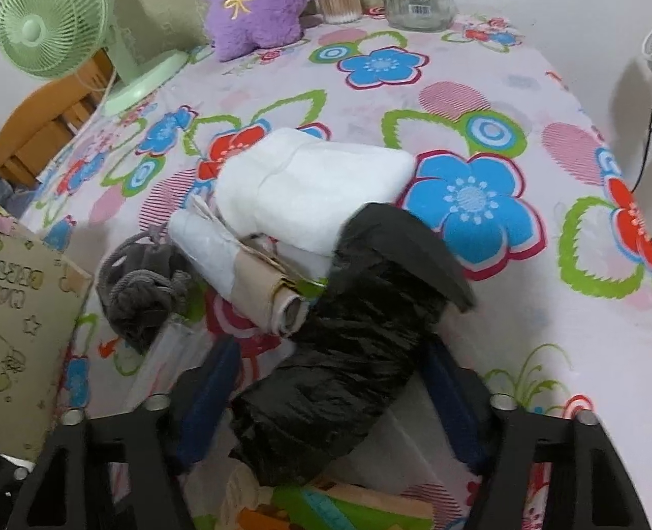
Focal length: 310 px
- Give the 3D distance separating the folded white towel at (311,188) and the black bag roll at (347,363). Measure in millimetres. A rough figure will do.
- ~81 millimeters
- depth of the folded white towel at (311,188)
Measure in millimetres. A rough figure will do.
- The depth is 141 millimeters.
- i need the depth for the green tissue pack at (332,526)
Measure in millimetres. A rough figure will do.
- Looks like 74 millimeters.
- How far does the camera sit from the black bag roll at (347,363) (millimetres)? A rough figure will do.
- It's about 97 millimeters away.
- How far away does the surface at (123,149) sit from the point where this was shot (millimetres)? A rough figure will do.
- Somewhere near 283 millimeters.
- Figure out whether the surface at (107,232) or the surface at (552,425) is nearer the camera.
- The surface at (552,425) is in front.
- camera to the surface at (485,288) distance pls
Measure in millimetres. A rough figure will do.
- About 127 millimeters from the camera.
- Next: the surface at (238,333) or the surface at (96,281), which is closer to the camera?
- The surface at (238,333) is nearer the lens.
